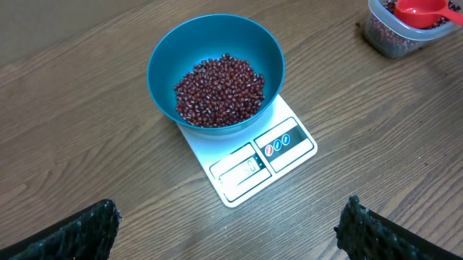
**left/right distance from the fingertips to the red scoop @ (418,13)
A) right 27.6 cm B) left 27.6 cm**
A

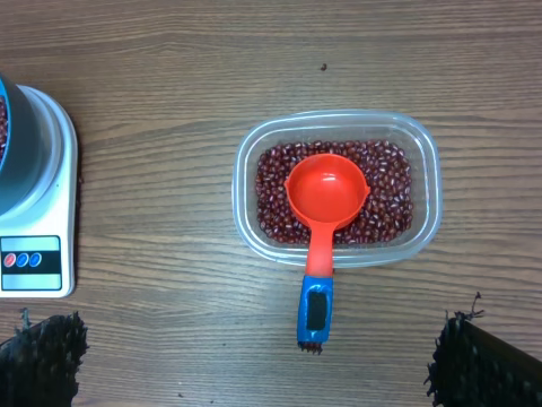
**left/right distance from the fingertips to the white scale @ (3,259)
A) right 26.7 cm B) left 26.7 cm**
B

